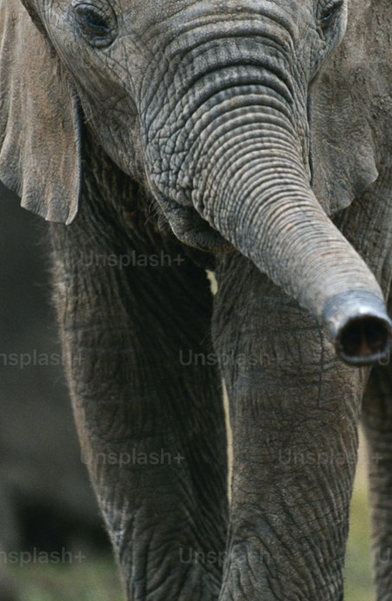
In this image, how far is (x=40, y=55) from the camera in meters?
9.02

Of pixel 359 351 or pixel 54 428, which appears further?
pixel 54 428

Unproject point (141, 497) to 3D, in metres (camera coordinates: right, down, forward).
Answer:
(-0.12, 0.45, 9.61)

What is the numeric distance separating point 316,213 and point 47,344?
470 inches

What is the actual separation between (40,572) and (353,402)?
31.1ft

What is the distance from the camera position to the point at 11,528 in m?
17.1

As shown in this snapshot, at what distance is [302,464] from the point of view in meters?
8.83

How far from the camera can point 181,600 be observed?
9612mm

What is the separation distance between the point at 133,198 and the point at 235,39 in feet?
4.24

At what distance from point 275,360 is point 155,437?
36.9 inches

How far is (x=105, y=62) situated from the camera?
27.2 ft

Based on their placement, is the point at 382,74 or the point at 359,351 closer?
the point at 359,351

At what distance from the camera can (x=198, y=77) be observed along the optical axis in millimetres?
7887

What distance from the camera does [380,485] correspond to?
37.4 ft

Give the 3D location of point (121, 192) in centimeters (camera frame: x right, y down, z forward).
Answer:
(-16, -23, 914)

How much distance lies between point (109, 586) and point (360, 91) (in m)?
8.94

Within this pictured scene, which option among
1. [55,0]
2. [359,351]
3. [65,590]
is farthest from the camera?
[65,590]

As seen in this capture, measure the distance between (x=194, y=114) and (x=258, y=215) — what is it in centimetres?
44

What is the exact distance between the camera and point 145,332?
31.5ft

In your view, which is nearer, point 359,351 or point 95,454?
point 359,351

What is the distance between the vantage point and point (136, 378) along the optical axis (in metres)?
9.57

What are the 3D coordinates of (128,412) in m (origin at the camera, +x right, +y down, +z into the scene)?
(-0.15, 0.25, 9.58)

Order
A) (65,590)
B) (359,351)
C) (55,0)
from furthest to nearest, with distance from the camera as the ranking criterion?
(65,590), (55,0), (359,351)
